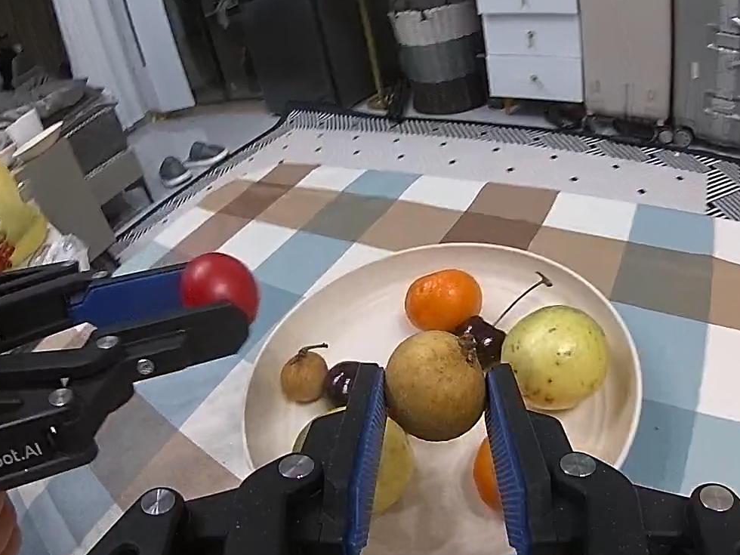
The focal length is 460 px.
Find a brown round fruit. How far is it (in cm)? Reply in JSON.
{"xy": [434, 376], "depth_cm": 11.8}
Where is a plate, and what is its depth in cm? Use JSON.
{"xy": [439, 529], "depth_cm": 18.6}
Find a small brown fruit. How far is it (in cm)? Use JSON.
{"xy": [304, 376], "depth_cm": 24.0}
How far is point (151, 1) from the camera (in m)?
2.320
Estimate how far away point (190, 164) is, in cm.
191.4
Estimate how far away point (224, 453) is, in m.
0.235
